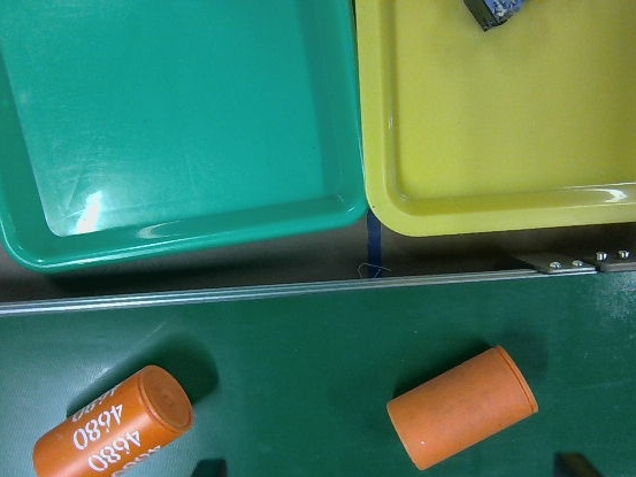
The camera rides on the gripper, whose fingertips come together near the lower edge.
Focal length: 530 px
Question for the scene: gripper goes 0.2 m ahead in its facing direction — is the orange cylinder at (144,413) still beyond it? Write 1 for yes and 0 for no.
0
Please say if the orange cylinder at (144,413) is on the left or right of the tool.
The answer is left.
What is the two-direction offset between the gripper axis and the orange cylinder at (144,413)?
It's 0.127 m left and 0.032 m down.
